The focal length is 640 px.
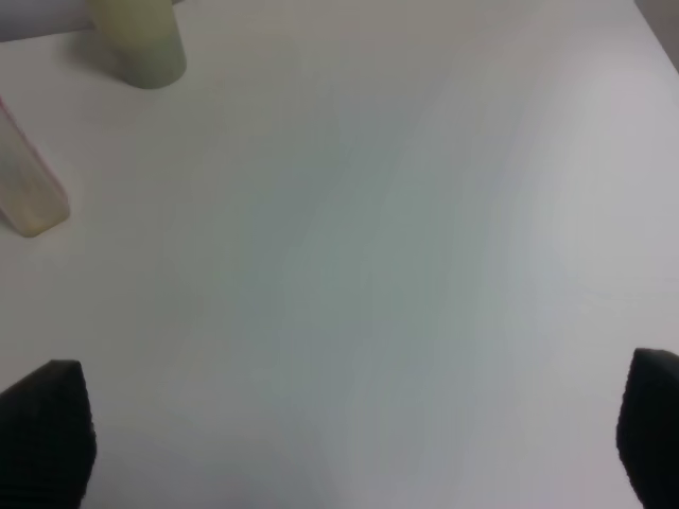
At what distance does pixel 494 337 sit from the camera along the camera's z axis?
36.3 centimetres

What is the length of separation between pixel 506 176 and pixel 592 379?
0.155 metres

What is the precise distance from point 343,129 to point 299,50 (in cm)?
11.2

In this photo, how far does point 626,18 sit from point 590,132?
0.479 feet

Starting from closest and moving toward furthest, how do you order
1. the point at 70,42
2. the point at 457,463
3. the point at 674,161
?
the point at 457,463 → the point at 674,161 → the point at 70,42

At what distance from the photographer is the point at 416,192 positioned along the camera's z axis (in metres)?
0.438

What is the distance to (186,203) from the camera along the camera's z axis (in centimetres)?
45.4

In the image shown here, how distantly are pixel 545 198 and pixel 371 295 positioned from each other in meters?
0.136

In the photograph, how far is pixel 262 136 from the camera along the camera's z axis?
19.30 inches

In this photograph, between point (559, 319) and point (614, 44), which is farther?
point (614, 44)

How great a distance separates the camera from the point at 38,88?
556mm

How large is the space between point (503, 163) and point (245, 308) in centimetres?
20.4

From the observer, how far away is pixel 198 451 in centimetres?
34.0

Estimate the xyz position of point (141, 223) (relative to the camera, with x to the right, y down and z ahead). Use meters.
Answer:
(-0.136, -0.025, 0.448)

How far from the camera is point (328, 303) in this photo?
389 mm

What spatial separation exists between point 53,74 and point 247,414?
15.11 inches

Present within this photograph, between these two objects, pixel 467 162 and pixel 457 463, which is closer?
pixel 457 463

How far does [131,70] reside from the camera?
1.702ft

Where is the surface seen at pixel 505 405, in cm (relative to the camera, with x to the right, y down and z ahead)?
(8.8, 7.7, 33.8)

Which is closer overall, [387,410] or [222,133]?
[387,410]

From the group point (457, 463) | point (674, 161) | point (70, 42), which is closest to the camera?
point (457, 463)

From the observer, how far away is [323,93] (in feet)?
1.686

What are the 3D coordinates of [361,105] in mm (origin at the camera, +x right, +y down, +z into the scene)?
(19, -120, 500)
